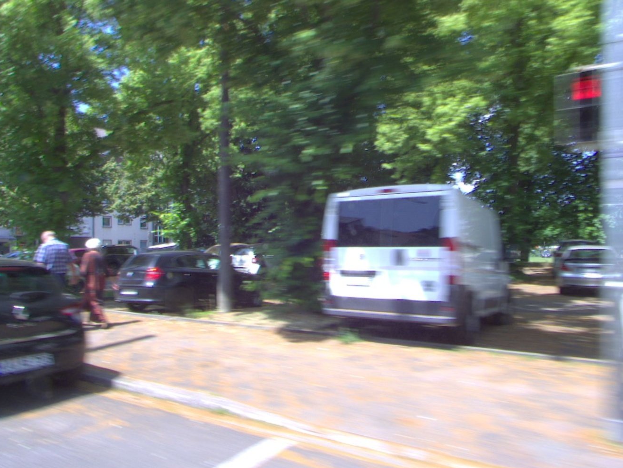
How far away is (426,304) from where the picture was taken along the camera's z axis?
6210 millimetres

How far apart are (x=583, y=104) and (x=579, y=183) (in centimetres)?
2679

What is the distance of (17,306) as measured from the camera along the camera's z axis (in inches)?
175

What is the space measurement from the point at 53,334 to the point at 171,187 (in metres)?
23.5

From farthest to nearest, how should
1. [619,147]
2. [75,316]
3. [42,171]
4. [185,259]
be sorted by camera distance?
[42,171] > [185,259] > [75,316] > [619,147]

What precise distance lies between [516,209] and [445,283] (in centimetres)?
1187

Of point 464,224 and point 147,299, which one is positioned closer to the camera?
point 464,224

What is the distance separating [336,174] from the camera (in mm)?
7306

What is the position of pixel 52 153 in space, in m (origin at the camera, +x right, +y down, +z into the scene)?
(-7.17, -2.14, 12.95)

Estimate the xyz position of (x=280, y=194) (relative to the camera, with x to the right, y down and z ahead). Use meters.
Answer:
(-0.53, -0.63, 7.91)

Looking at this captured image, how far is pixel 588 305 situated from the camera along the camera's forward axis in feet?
38.4

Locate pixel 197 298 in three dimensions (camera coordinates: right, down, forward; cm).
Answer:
(-268, 146, 1097)

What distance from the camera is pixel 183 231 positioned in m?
26.7

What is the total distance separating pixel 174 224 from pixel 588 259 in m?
20.6

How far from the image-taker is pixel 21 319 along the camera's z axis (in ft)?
14.5

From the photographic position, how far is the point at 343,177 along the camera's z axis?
7.63 meters

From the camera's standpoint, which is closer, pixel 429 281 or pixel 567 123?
pixel 567 123

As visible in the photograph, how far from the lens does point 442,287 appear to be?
6.15 meters

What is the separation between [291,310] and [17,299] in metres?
6.35

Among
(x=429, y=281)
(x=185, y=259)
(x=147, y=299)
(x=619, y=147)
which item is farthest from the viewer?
(x=185, y=259)

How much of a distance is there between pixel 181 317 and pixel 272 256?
2.63 m

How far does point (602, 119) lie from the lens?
11.5 feet

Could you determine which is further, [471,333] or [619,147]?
[471,333]
